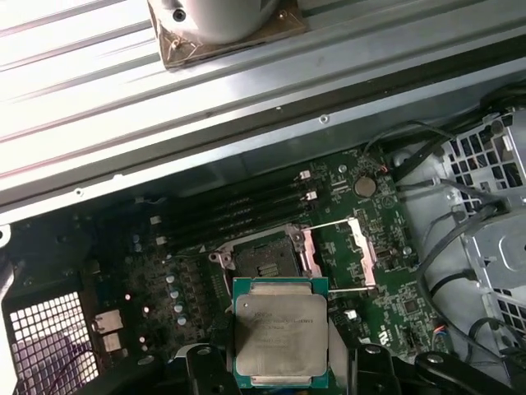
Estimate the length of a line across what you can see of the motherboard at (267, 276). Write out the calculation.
Real span ≈ 30.5 cm
Opposite edges: (101, 309), (415, 248)
Span in pixels = √((415 − 101)² + (309 − 248)²) = 320 px
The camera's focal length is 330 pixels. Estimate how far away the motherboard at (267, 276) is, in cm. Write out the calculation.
Distance = focal length × real span / span in pixels = 330 × 30.5 / 320 = 31.5 cm
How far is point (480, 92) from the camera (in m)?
0.257
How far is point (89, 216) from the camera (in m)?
0.267
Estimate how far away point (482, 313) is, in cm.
32.3
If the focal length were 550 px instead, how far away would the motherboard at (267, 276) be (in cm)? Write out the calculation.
Distance = focal length × real span / span in pixels = 550 × 30.5 / 320 = 52.4 cm
